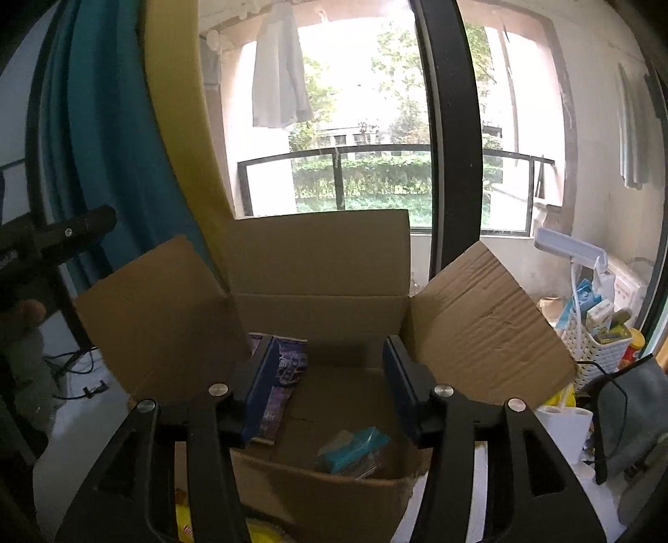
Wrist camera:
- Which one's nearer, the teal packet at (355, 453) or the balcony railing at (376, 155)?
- The teal packet.
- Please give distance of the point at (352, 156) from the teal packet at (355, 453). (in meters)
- 1.735 m.
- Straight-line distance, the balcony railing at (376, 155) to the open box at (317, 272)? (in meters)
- 1.522 m.
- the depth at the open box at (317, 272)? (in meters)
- 0.345 m.
